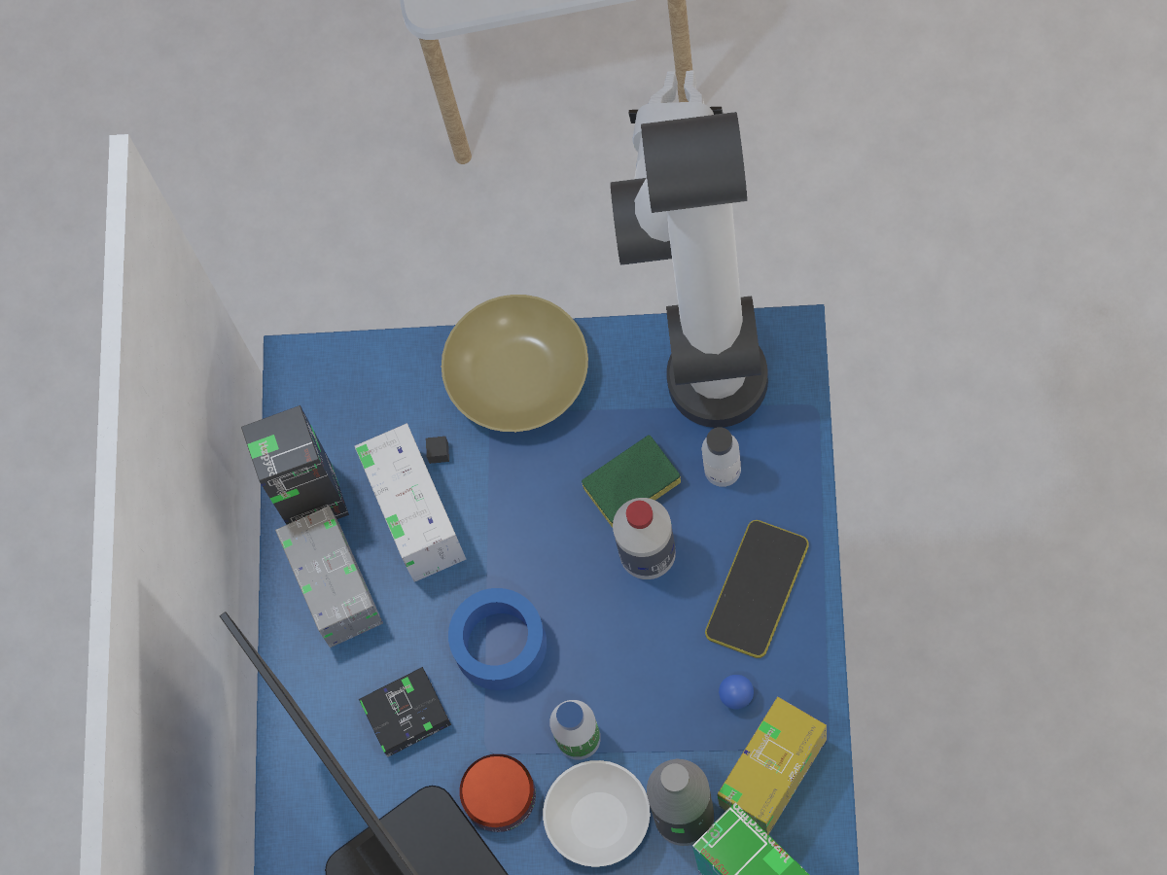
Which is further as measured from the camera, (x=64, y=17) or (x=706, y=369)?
(x=64, y=17)

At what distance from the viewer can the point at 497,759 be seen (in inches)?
117.90

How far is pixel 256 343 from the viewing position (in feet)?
14.002

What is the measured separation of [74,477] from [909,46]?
60.61 inches

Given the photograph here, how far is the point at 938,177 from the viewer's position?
426.4 centimetres

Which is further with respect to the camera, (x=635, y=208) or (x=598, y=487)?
(x=598, y=487)

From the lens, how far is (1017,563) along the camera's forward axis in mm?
4033

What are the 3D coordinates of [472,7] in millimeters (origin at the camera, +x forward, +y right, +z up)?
(3920, -166, 643)

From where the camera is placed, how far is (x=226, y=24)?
14.676 ft

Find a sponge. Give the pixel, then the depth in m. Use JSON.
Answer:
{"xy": [631, 477], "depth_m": 3.104}

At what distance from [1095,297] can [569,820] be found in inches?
62.30

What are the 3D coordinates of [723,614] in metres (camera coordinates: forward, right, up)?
(3.056, 0.162, -0.207)

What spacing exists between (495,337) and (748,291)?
109.6cm

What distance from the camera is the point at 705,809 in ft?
9.406

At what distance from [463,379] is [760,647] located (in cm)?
49.0

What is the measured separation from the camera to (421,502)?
3041mm

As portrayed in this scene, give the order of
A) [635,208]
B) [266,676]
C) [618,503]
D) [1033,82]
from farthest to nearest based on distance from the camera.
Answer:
[1033,82] → [618,503] → [635,208] → [266,676]

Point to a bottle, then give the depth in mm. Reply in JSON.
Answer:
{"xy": [644, 538], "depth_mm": 2977}

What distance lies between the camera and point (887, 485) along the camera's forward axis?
4.094m
